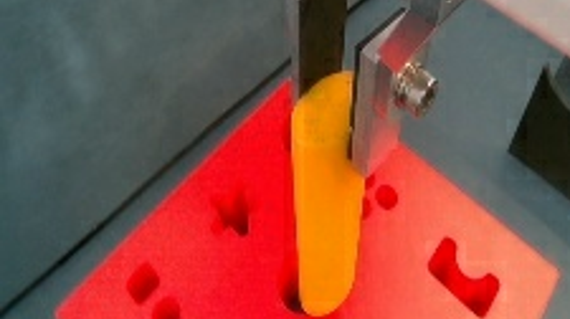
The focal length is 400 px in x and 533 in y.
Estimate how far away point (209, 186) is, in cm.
28.9
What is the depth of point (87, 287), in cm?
25.5
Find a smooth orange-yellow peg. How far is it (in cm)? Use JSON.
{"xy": [328, 191], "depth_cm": 15.7}
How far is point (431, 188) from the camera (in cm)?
28.3
